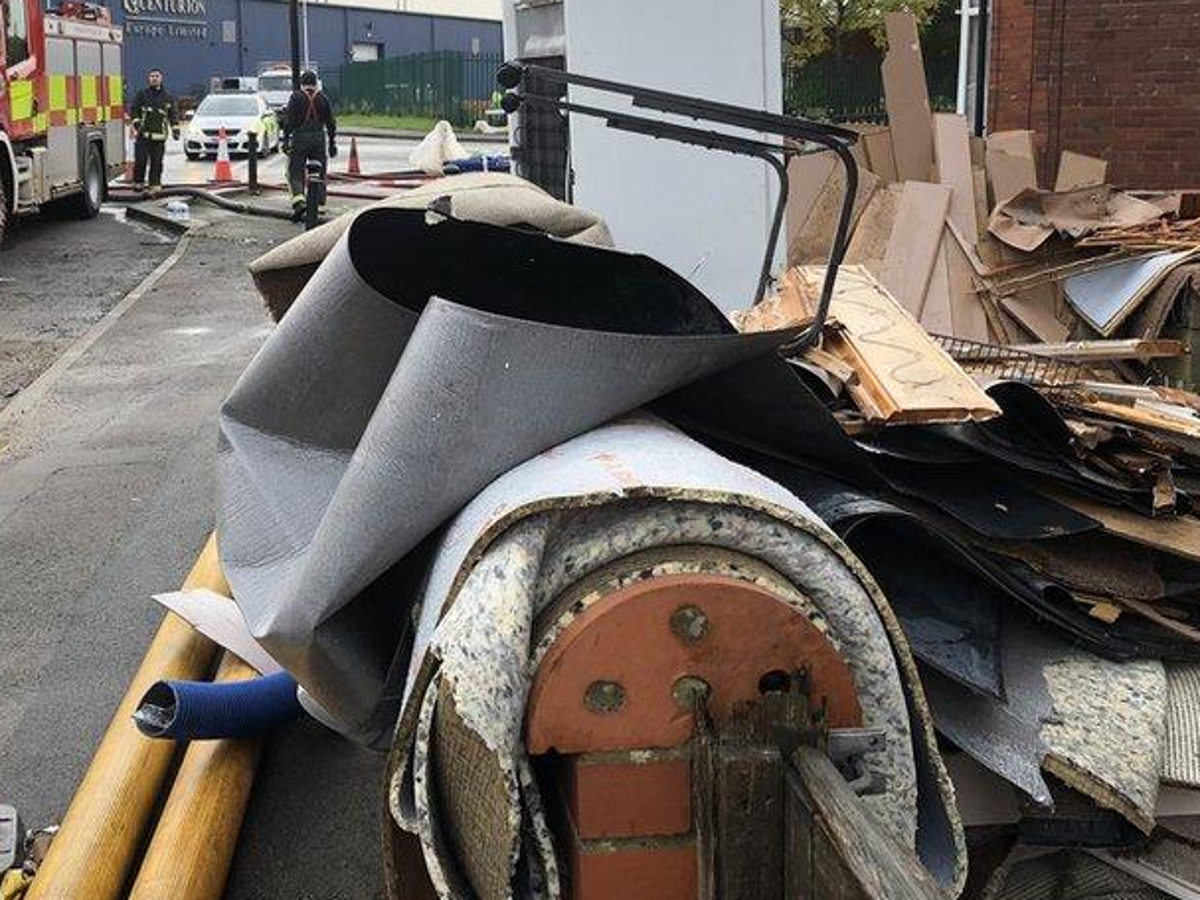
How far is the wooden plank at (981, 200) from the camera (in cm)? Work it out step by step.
Opposite edges: (980, 164), (983, 229)
True size ≈ 31.1 cm
Size in pixels = √((983 - 980)² + (229 - 164)²) = 65 px
Focal length ≈ 1560 px
Distance = focal length · true size / size in pixels = 1560 · 31.1 / 65 = 746.4 cm
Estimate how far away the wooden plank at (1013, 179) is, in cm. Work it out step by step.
Opposite edges: (991, 138), (991, 212)
True size ≈ 35.4 cm
Size in pixels = 212 - 138 = 74 px
Distance = focal length · true size / size in pixels = 1560 · 35.4 / 74 = 746.3 cm
